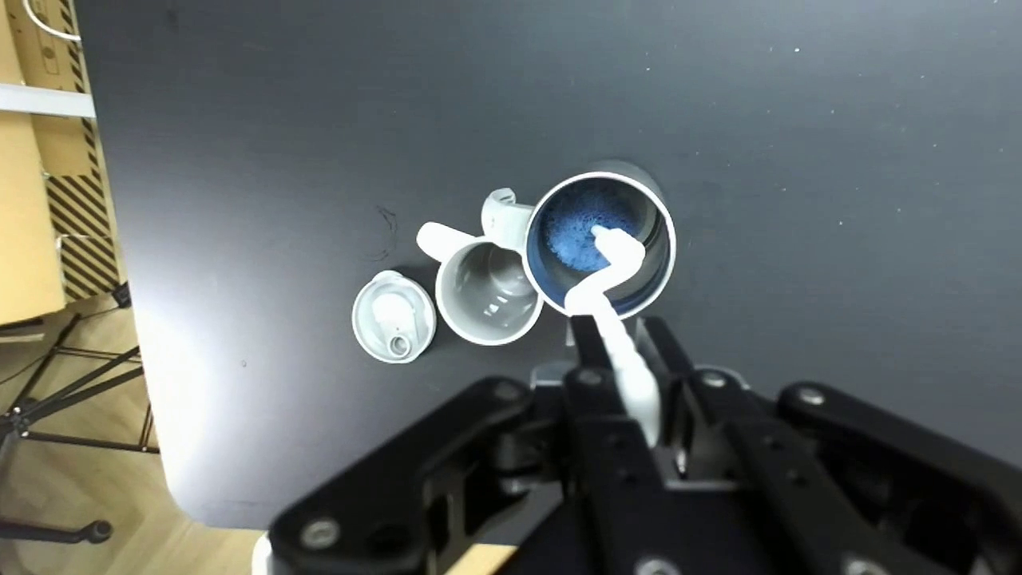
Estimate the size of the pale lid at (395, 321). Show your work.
True span ≈ 8.8 cm
Edge pixels: (362, 288), (424, 350)
Span in the image = √((424 - 362)² + (350 - 288)²) = 88 px
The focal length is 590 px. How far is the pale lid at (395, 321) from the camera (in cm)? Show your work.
Distance from the camera = focal length · true span / span in the image = 590 · 8.8 / 88 = 59.0 cm
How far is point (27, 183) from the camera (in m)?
1.300
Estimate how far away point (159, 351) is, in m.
0.672
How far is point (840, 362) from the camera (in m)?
0.541
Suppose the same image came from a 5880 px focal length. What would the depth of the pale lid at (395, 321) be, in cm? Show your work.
Distance from the camera = focal length · true span / span in the image = 5880 · 8.8 / 88 = 588.0 cm
